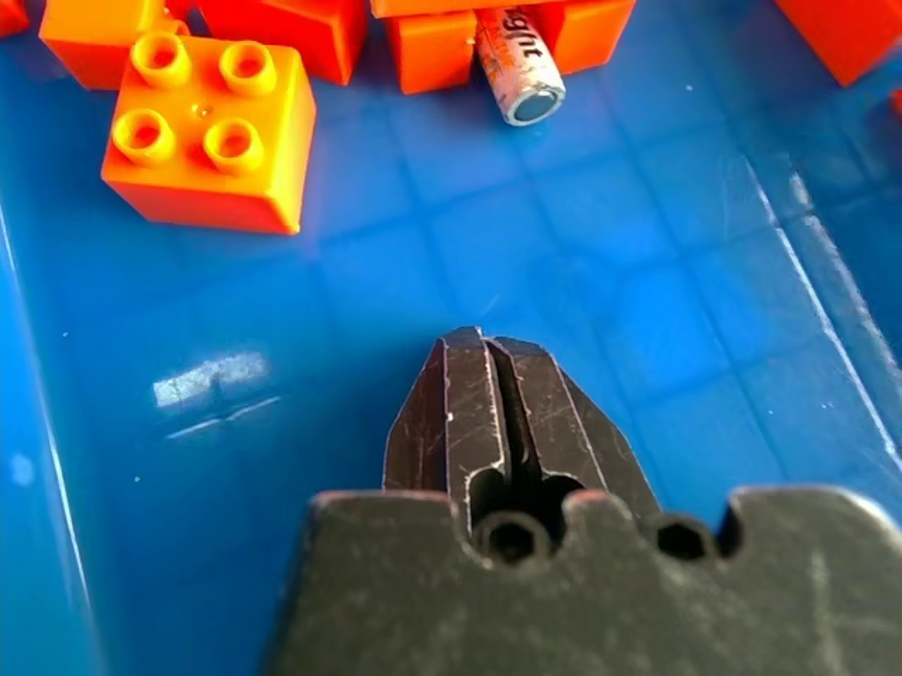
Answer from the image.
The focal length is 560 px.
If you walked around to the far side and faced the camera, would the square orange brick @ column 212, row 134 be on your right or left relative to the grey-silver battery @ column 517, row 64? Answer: Right.
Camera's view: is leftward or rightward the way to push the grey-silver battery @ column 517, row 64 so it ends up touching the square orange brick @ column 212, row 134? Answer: Leftward.
